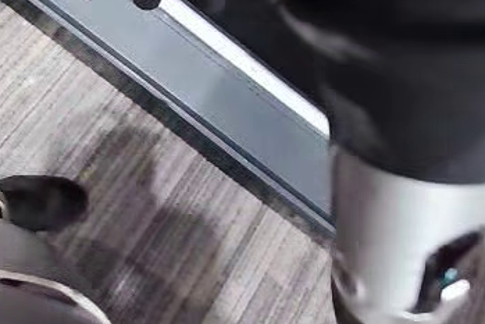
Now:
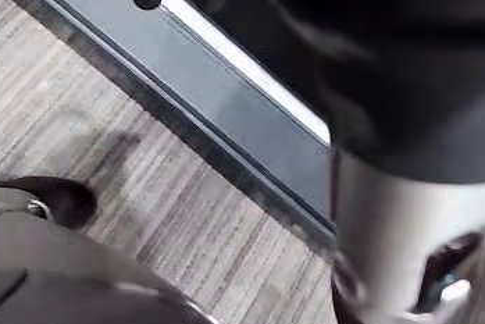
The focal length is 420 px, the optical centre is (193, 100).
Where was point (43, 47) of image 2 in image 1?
[29, 44]
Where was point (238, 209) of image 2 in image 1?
[235, 201]
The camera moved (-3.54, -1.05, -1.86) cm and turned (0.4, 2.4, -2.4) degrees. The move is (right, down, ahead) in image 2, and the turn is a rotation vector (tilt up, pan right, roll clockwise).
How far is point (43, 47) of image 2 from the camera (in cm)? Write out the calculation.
Same point in image 1: (29, 44)
Lens distortion: small
Corrected for the turn = (29, 44) rotated by (-0.4, -2.4, 2.4) degrees = (11, 39)
Disparity in x = 11 - 43 = -32 px
Pixels from centre = 11 - 193 = -182 px
Depth = (focal length · move right - pixels from centre · move ahead) / disparity = (420 · (-3.54) - (-182) · (-1.86)) / (-32) = (-1486.8 - 338.52) / (-32) = -1825.32 / (-32) = 57.0 cm
